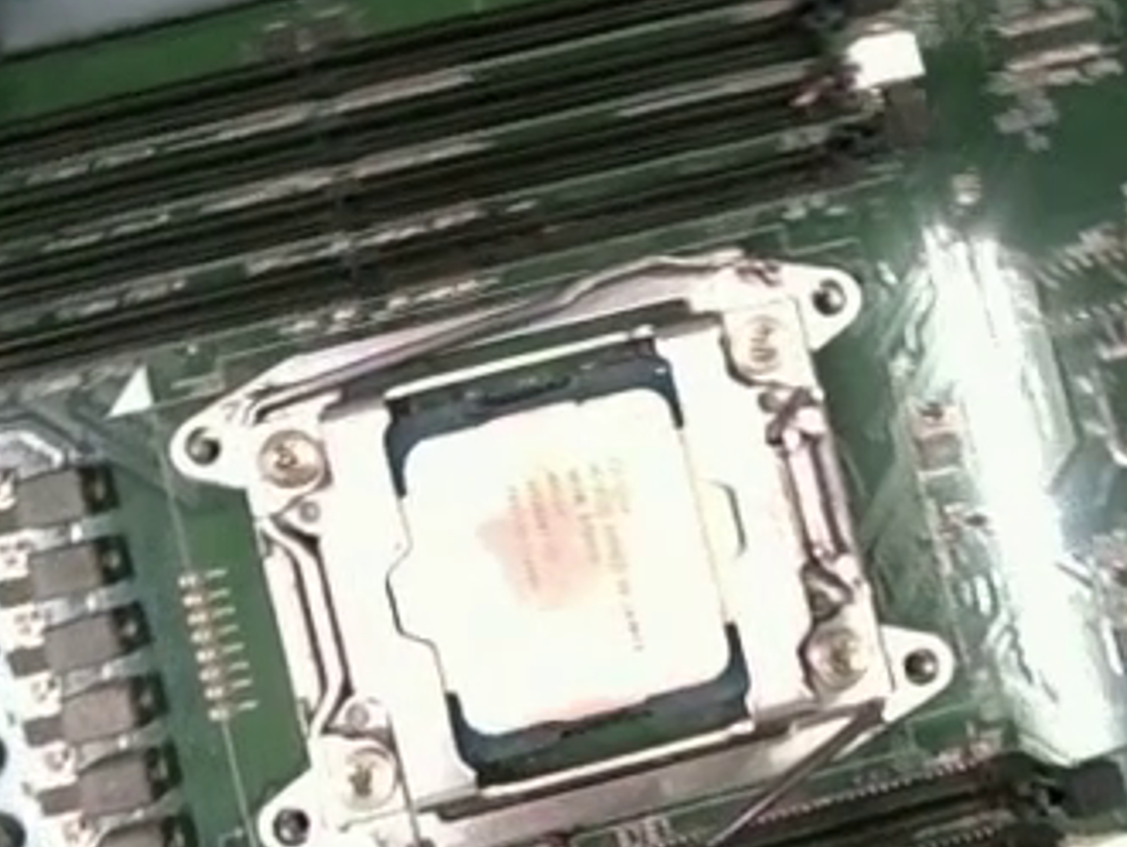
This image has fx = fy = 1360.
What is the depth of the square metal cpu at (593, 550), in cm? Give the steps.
Real span: about 8.3 cm
Opposite edges: (282, 629), (841, 489)
Span in pixels = sqrt((841 - 282)^2 + (629 - 489)^2) = 576 px
Distance from the camera = focal length * real span / span in pixels = 1360 * 8.3 / 576 = 19.6 cm
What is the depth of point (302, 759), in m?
0.196
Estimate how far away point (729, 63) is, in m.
0.201
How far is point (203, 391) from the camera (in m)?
0.199
